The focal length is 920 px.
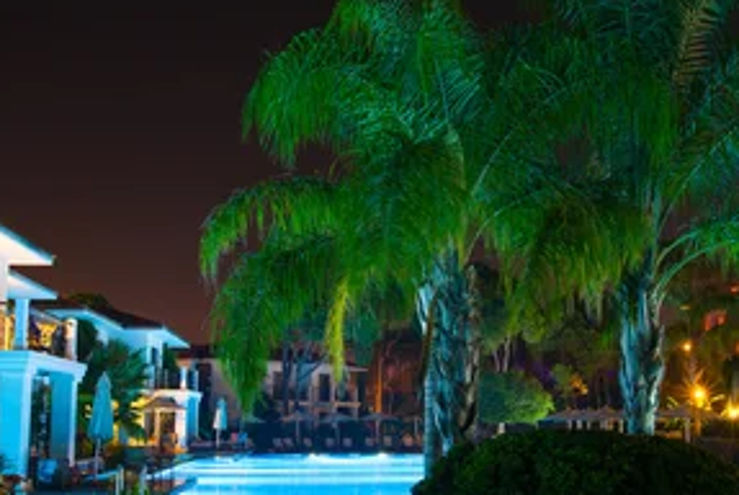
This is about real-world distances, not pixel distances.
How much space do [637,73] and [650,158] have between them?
1.20 meters

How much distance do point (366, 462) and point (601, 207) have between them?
110 ft

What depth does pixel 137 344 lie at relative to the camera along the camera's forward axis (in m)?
43.0

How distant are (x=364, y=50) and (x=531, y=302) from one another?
11.3 feet

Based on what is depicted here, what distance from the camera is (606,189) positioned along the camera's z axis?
31.6 ft

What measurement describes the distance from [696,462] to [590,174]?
5246 millimetres

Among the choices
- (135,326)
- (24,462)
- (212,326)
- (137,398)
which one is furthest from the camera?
(135,326)

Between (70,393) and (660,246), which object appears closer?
(660,246)

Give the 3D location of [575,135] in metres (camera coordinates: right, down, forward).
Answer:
(2.08, -1.12, 9.34)

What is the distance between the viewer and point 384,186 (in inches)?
330

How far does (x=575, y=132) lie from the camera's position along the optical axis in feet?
30.4

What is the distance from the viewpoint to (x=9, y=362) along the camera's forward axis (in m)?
21.8

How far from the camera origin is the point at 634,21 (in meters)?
10.0

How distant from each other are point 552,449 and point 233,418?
59.2 metres

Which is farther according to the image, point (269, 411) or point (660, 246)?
point (269, 411)

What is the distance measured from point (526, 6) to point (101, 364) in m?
24.3

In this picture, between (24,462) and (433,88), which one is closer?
(433,88)

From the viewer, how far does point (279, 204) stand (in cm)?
1110

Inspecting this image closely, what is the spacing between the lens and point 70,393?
93.9ft

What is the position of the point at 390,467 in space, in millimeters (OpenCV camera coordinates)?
(870, 9232, 37919)

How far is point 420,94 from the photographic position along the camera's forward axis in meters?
9.94

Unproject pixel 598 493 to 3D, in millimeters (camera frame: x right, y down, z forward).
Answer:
(1365, 1461, 5310)

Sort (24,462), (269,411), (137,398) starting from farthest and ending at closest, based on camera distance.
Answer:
(269,411), (137,398), (24,462)
